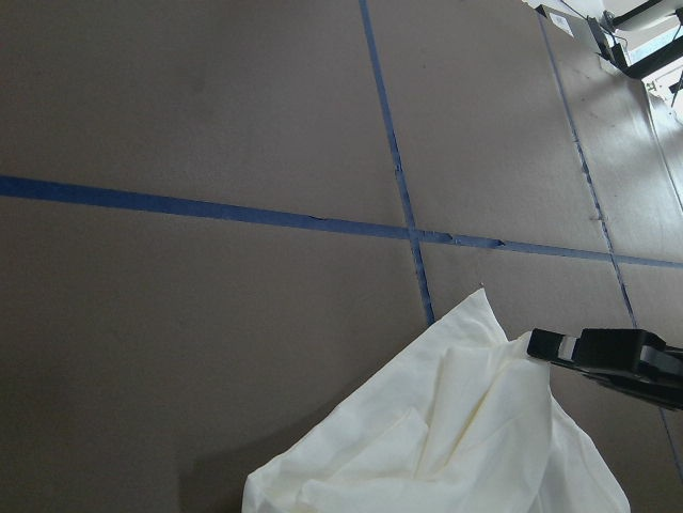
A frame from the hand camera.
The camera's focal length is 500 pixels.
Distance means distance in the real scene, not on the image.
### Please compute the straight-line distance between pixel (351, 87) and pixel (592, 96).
0.584 m

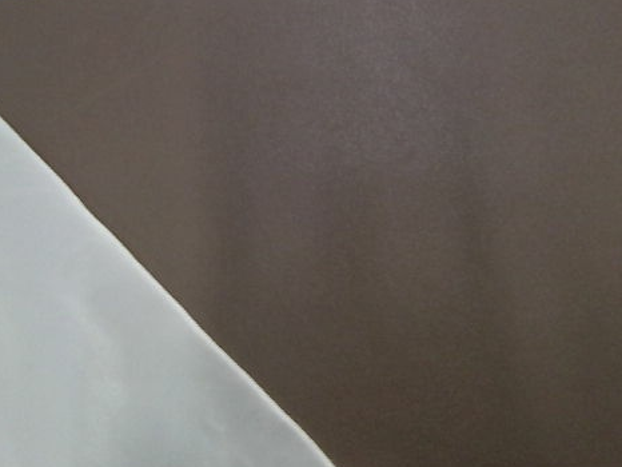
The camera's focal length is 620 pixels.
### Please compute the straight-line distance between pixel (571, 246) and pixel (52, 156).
0.160 m

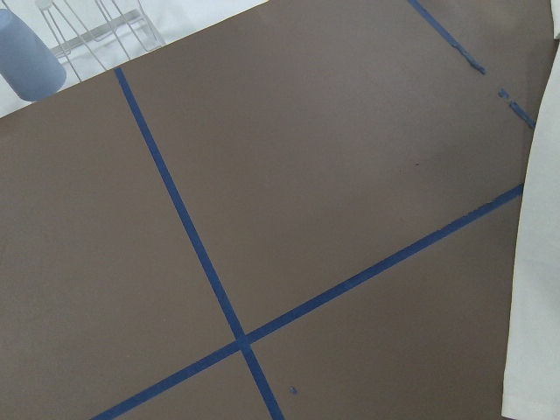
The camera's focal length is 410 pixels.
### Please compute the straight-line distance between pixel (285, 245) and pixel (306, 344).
0.103 m

